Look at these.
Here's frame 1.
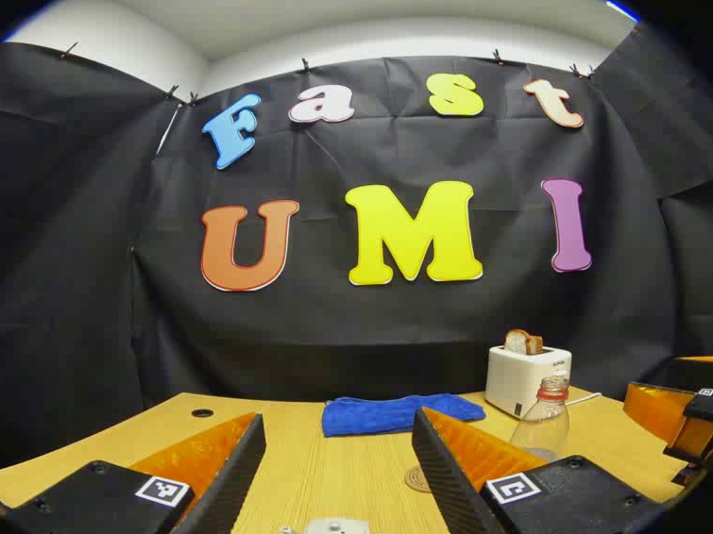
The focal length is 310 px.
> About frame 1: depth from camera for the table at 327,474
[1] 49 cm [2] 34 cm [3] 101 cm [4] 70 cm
2
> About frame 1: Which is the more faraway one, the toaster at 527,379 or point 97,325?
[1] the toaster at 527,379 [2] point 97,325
2
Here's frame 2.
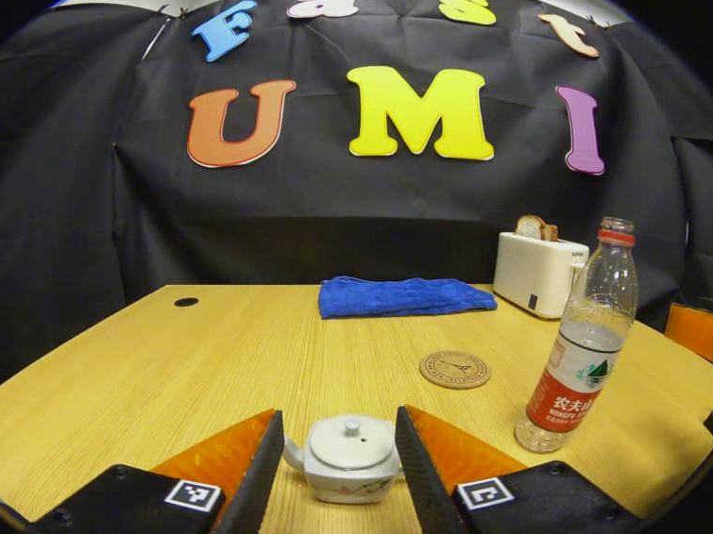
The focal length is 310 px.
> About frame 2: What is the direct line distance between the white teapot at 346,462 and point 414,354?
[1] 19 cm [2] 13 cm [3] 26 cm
3
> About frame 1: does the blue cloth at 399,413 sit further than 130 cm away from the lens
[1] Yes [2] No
2
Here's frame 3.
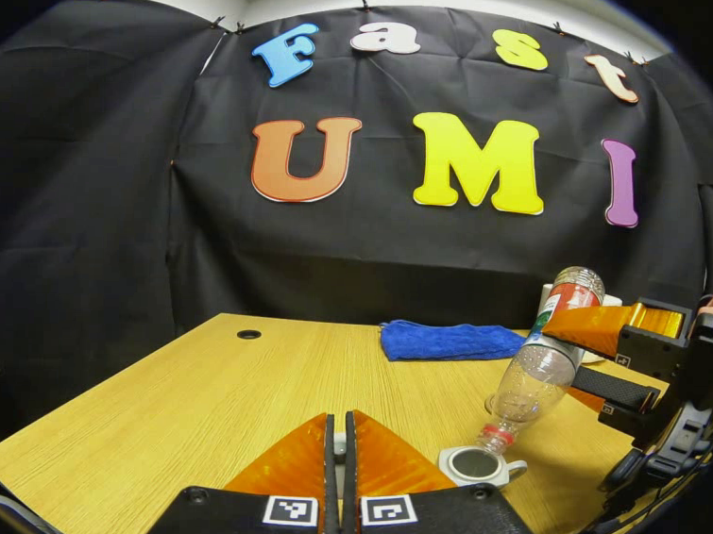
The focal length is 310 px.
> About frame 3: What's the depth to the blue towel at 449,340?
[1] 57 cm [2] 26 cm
1
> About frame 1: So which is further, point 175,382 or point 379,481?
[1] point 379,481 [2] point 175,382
2
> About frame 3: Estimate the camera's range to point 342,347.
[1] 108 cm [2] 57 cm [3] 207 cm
2
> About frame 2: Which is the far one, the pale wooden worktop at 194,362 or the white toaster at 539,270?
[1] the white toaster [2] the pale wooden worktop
1
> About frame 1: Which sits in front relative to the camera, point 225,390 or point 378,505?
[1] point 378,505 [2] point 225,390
1
